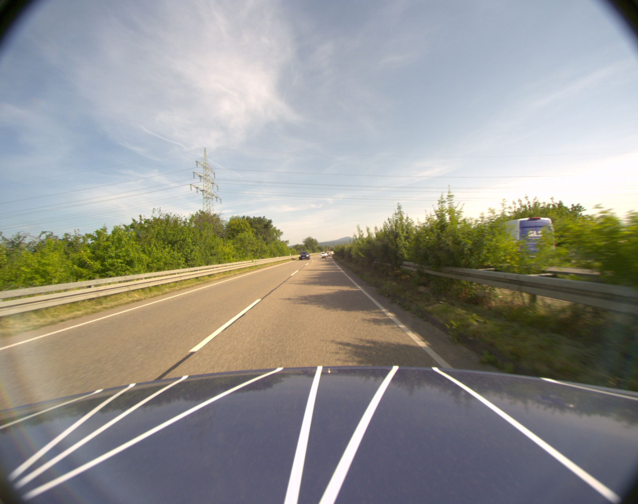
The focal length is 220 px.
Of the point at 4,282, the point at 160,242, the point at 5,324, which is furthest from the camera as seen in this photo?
the point at 160,242

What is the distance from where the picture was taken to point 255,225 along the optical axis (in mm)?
73237

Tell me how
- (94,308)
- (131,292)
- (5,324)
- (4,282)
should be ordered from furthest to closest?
(4,282) → (131,292) → (94,308) → (5,324)

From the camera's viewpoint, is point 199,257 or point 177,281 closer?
point 177,281

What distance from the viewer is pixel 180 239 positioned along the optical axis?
1717 cm

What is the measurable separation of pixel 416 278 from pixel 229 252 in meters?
22.2

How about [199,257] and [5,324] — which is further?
[199,257]

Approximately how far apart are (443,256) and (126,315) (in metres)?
9.26

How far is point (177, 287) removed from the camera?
10.5 m

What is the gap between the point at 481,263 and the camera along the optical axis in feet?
16.9

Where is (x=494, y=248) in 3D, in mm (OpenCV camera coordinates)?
(3832, -130, 4938)

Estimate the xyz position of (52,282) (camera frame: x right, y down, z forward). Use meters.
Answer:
(-10.67, 1.11, 8.93)

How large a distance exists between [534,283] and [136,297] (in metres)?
11.6

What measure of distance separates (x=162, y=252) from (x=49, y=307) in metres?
10.9

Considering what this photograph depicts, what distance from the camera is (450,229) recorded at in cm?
614

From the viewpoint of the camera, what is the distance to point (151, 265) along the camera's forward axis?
1419 cm

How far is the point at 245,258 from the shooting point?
3504 cm

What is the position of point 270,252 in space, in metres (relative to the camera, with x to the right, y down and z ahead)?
(-9.37, -0.45, 42.41)

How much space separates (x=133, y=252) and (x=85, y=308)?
22.2 feet

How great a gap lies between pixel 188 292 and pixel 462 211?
11.3 m

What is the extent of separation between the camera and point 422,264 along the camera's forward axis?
6.28m

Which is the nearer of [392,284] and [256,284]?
[392,284]

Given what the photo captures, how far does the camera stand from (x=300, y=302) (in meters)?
7.60
